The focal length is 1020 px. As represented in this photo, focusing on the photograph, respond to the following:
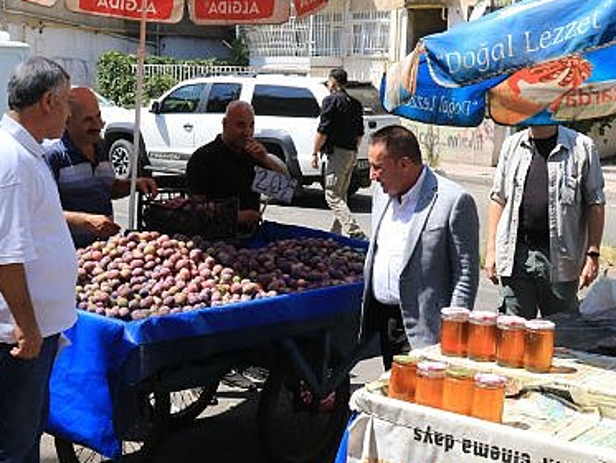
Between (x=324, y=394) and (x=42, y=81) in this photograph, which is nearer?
(x=42, y=81)

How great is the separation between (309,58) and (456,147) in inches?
292

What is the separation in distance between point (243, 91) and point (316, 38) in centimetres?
1408

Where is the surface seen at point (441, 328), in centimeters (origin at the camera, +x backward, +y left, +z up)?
(-452, -59, -43)

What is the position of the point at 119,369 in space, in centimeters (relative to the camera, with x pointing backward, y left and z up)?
(-456, 84, -61)

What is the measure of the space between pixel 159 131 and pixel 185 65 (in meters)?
10.8

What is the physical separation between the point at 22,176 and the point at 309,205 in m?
13.0

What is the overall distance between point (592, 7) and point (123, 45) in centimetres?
2756

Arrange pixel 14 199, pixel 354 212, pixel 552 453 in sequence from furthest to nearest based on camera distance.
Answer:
pixel 354 212 > pixel 14 199 > pixel 552 453

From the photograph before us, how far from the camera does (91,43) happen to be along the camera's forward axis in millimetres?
30116

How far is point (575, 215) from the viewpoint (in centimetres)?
597

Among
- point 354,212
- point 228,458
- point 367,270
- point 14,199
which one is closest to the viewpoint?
point 14,199

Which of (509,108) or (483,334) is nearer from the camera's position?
(483,334)

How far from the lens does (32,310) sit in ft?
13.2

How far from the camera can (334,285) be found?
5.58 meters

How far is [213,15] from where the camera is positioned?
790cm

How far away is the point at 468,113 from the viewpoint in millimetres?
6091

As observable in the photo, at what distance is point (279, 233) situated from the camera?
6919mm

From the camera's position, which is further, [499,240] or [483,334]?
[499,240]

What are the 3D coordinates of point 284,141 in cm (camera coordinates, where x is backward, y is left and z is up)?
(-1683, 38, 148)

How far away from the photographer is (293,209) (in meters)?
16.5

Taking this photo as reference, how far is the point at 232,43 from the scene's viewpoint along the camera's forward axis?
33016 millimetres

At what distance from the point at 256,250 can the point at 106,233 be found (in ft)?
2.87
